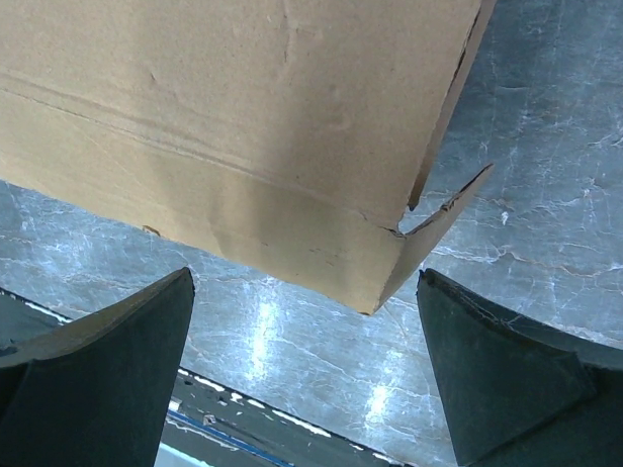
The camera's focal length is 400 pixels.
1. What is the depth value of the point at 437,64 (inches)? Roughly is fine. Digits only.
4
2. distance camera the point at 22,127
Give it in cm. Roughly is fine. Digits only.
15
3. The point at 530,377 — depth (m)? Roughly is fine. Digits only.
0.07
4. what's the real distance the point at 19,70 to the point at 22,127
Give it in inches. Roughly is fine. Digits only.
1
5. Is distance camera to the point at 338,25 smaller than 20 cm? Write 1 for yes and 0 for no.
1
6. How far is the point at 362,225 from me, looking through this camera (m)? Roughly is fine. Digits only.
0.12
